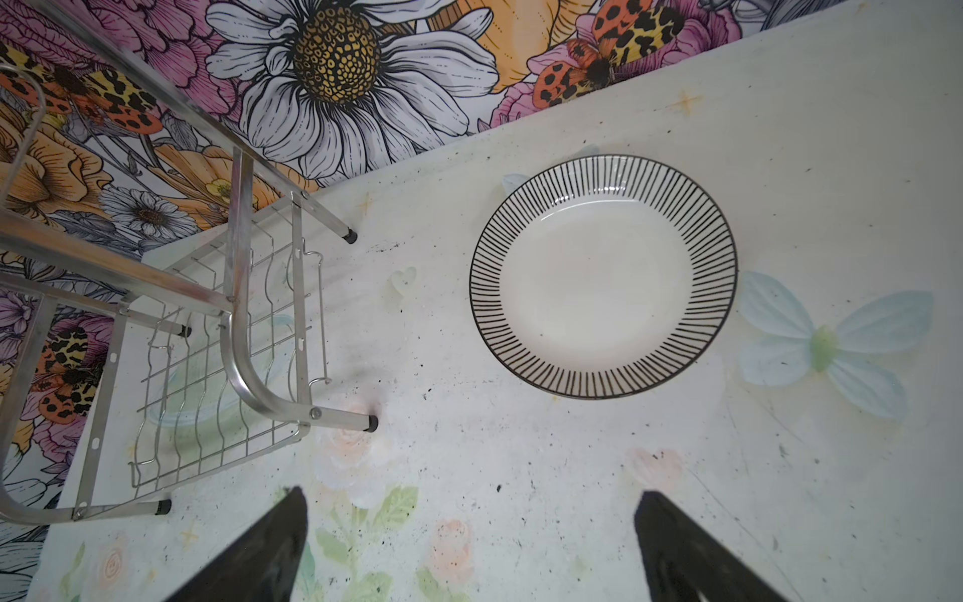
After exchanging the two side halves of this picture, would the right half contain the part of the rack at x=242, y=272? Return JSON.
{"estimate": "yes"}
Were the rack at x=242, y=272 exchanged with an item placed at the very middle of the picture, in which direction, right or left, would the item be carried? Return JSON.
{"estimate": "left"}
